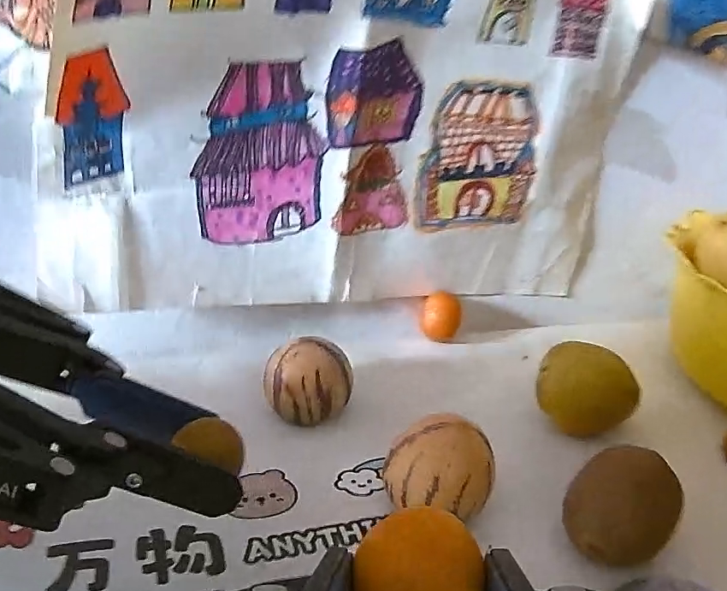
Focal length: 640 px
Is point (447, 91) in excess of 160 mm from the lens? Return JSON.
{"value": true}
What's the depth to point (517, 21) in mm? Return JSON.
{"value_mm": 367}
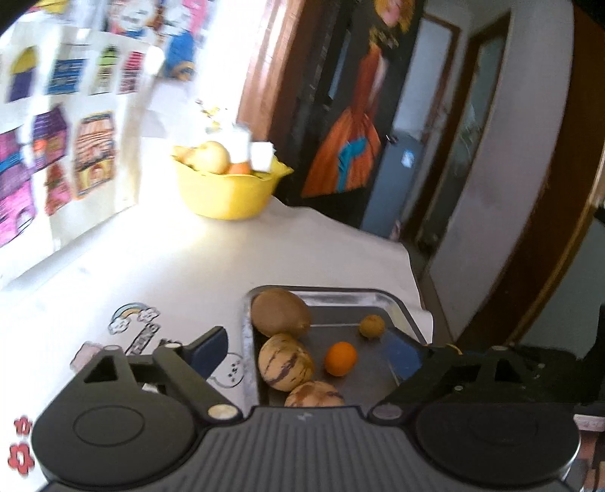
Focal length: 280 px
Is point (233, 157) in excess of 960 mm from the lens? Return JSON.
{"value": false}
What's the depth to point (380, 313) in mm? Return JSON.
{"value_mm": 346}
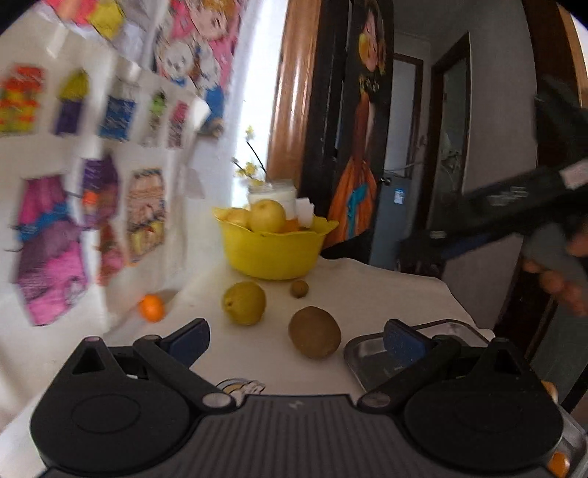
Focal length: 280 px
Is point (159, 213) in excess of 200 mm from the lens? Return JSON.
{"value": true}
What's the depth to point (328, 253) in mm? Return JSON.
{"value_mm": 1004}
